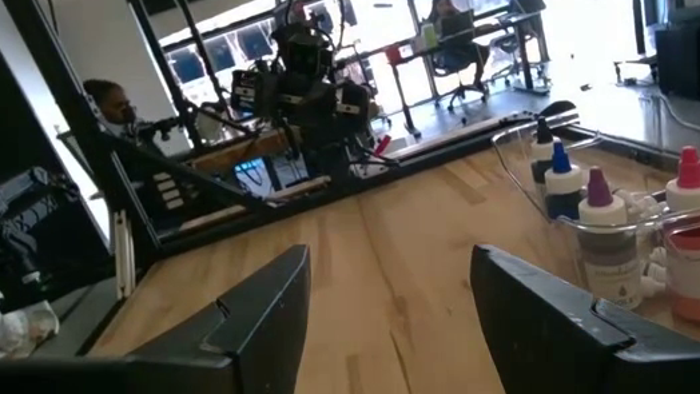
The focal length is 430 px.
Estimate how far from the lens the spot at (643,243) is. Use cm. Estimated at 29 cm.
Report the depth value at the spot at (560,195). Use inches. About 14 in.
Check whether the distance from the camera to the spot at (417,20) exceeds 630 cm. no
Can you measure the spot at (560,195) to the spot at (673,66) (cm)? roughly 378 cm
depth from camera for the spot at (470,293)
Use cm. Roughly 40 cm from the viewpoint.
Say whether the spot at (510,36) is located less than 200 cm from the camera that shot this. no
